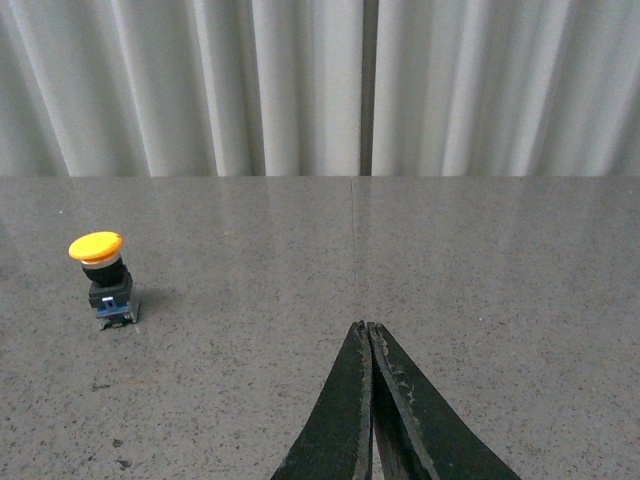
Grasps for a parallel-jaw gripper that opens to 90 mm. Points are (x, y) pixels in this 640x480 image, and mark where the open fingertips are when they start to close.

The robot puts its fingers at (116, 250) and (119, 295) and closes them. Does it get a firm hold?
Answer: Yes

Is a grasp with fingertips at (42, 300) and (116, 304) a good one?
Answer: No

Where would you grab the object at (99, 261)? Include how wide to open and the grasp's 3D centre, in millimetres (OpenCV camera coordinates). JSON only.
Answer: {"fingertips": [[65, 286], [143, 263]], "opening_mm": 60, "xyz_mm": [-178, 25, 329]}

